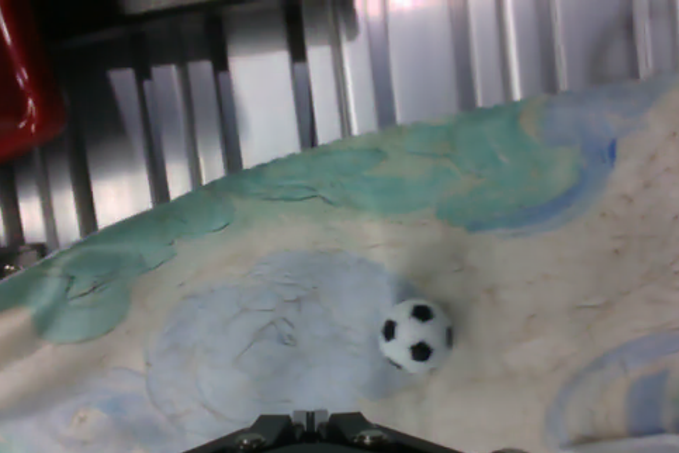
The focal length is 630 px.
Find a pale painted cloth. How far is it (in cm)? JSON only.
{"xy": [557, 213], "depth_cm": 30.7}
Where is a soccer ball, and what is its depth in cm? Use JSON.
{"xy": [416, 332], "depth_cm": 31.1}
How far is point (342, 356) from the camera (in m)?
0.32
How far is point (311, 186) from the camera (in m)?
0.31
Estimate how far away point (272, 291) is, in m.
0.32
